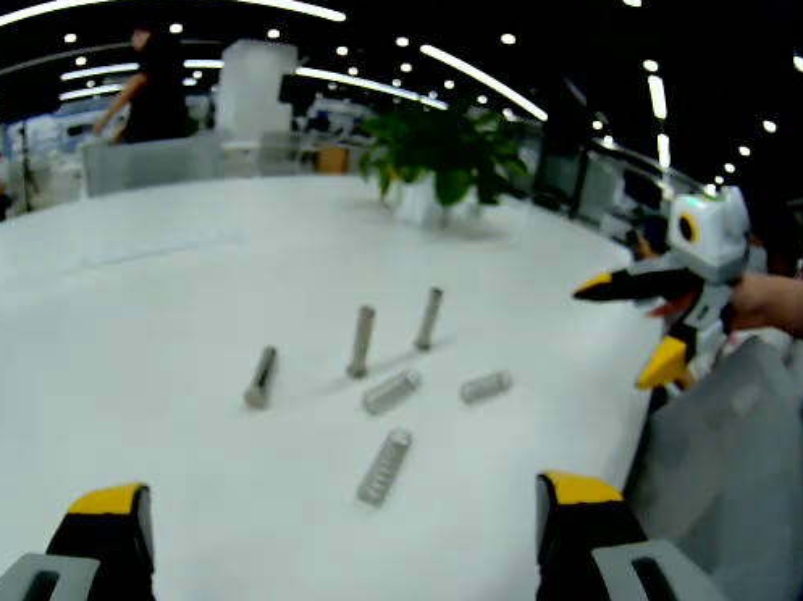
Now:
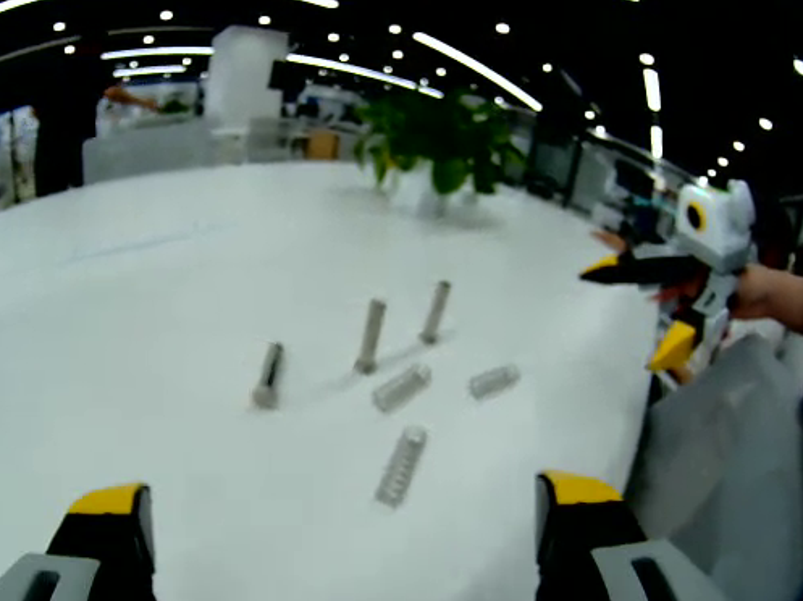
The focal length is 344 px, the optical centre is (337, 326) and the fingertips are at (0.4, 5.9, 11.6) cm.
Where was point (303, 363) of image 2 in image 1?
[296, 367]
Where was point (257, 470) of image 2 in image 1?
[246, 468]
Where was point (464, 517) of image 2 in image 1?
[449, 519]
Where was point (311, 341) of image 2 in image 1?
[306, 346]
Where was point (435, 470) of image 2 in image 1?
[420, 472]
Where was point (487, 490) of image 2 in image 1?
[474, 493]
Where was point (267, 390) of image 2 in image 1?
[259, 391]
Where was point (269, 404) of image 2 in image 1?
[260, 405]
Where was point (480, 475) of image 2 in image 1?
[468, 478]
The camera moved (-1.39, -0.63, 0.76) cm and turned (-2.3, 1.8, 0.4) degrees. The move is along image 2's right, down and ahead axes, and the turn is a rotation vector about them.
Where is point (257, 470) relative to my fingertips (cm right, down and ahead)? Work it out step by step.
Same point in image 1: (246, 468)
Lens distortion: too large to triangulate
Depth by eye ≈ 17.9 cm
Right of the camera ≈ -4.5 cm
Down from the camera ≈ 8.2 cm
Offset = (right, down, depth) - fingertips = (-4.5, 8.2, 17.9) - (0.4, 5.9, 11.6) = (-4.9, 2.3, 6.3) cm
Is that point where the fingertips would close? no
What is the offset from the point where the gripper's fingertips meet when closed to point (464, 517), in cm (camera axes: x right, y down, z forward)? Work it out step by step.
Same point in image 1: (449, 519)
Lens distortion: too large to triangulate
Depth by eye ≈ 16.5 cm
Right of the camera ≈ 7.2 cm
Down from the camera ≈ 10.9 cm
Offset = (right, down, depth) - fingertips = (7.2, 10.9, 16.5) - (0.4, 5.9, 11.6) = (6.8, 5.0, 4.9) cm
Is that point where the fingertips would close? no
